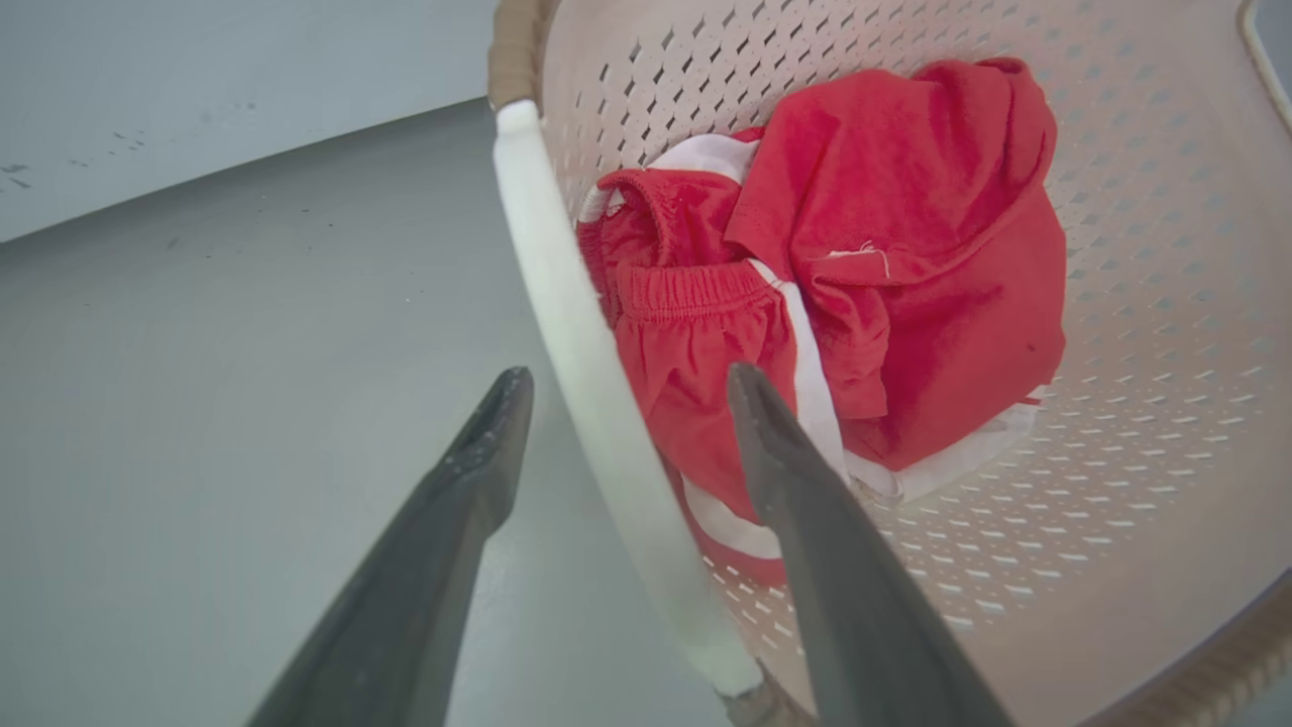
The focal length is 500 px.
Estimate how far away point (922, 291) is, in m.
0.237
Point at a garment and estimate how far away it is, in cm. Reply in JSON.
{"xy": [828, 248], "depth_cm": 22.3}
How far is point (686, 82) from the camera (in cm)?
20.4
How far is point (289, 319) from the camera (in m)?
0.243
